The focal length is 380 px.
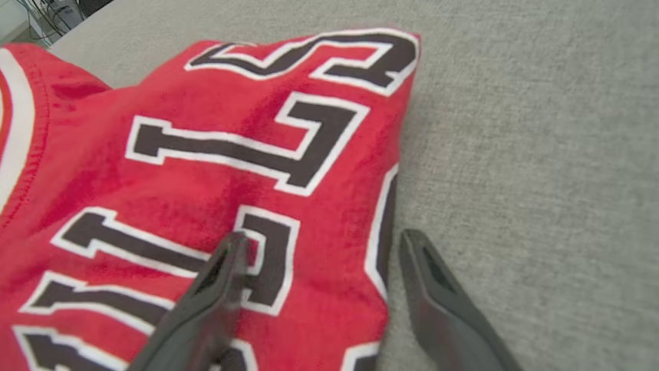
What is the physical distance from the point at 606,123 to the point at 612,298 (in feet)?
0.149

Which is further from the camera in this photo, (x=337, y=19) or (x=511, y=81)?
(x=337, y=19)

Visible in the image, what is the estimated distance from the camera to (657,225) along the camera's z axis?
2.96 inches

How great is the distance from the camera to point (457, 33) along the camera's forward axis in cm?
14.5

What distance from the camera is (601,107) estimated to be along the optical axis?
0.097 metres

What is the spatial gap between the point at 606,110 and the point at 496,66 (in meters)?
0.037

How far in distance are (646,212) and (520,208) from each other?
0.077ft

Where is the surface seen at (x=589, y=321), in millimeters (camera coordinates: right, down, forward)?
(49, 25, 70)

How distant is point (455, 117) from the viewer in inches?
4.57

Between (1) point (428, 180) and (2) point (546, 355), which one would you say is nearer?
(2) point (546, 355)

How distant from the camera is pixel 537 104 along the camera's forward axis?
106 millimetres

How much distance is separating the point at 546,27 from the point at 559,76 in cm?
2.7

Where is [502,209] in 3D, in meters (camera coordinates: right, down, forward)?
(0.041, 0.006, 0.091)

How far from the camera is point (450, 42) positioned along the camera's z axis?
143 mm

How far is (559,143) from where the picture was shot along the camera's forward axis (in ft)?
0.314

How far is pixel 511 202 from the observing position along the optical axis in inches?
3.58

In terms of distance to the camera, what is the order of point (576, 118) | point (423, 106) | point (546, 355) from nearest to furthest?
point (546, 355)
point (576, 118)
point (423, 106)
